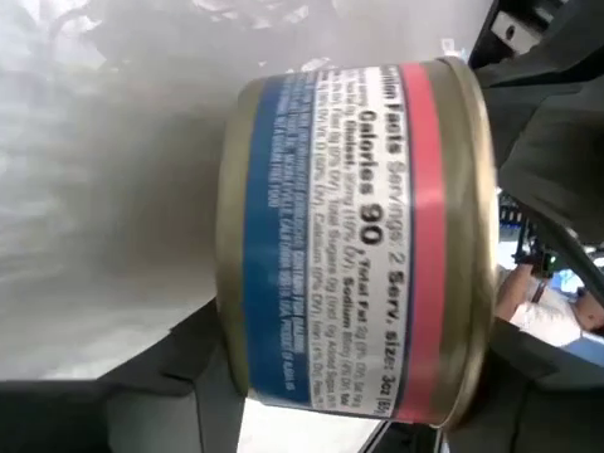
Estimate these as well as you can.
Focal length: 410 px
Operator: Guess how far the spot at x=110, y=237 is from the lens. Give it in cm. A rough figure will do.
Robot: about 8 centimeters
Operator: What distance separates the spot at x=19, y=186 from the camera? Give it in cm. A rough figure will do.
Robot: about 7 centimeters
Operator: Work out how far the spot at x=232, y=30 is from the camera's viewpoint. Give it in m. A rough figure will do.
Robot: about 0.10 meters
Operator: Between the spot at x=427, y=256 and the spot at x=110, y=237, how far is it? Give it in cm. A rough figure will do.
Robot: about 6 centimeters
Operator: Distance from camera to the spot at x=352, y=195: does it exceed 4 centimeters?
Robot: yes
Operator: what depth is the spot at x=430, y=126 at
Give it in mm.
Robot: about 65 millimeters
